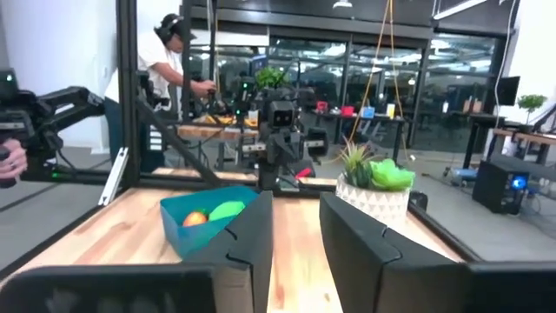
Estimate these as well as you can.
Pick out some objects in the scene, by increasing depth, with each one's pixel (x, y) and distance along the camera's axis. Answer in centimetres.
- blue bin: [184, 241], 44.4 cm
- white textured planter: [389, 209], 47.2 cm
- green potted plant: [379, 189], 48.0 cm
- green succulent plant: [360, 171], 49.6 cm
- green toy fruit: [228, 209], 51.7 cm
- black headphones: [165, 33], 222.7 cm
- black computer tower: [499, 187], 284.9 cm
- green potted plant: [529, 103], 297.8 cm
- black monitor: [506, 90], 332.5 cm
- blue bin: [367, 112], 421.2 cm
- red bin: [345, 110], 429.5 cm

